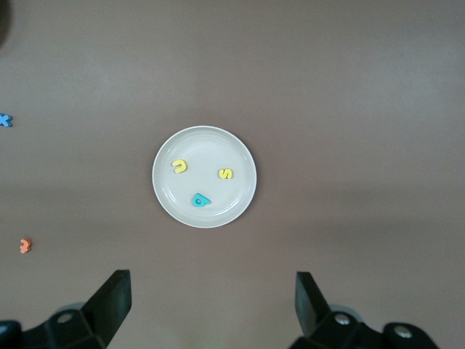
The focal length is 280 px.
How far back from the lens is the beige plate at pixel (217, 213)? 56.4 cm.
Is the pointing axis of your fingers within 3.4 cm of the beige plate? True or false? False.
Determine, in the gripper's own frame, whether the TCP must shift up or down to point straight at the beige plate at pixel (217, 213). Down.
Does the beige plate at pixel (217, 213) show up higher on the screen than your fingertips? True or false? True.
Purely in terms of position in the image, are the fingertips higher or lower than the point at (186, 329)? Higher.
